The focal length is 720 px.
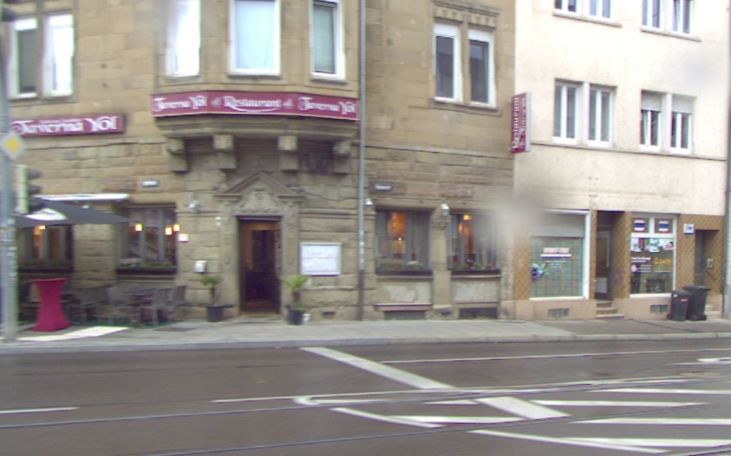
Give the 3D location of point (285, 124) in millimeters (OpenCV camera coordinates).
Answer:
(-1822, -2245, 16767)

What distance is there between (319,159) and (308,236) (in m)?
1.82

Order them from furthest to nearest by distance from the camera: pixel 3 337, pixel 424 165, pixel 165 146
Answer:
1. pixel 424 165
2. pixel 165 146
3. pixel 3 337

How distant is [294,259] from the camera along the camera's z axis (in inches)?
691

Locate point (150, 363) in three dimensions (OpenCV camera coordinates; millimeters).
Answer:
(-3082, 1880, 10400)

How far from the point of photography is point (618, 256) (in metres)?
21.9

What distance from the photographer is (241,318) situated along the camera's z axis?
16570 mm

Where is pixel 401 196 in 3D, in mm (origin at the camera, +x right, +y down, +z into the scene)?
(931, -763, 18788)

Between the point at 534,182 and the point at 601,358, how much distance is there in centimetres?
880

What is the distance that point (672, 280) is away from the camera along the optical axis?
22.9 m

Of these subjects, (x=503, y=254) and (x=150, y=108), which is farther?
(x=503, y=254)

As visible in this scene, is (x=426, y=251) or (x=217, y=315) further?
(x=426, y=251)

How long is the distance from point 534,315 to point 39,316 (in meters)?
12.5

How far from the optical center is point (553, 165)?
20.8 metres

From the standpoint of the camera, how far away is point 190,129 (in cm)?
1731

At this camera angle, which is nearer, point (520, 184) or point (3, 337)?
point (3, 337)

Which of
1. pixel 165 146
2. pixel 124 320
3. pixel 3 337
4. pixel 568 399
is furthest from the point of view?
pixel 165 146

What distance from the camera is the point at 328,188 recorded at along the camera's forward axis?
18.0m

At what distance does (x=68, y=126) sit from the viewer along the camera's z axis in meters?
18.8

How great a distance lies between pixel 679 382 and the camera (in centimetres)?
949

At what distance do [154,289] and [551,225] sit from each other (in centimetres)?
1113

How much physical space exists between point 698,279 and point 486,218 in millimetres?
8563

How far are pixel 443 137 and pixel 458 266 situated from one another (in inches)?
131
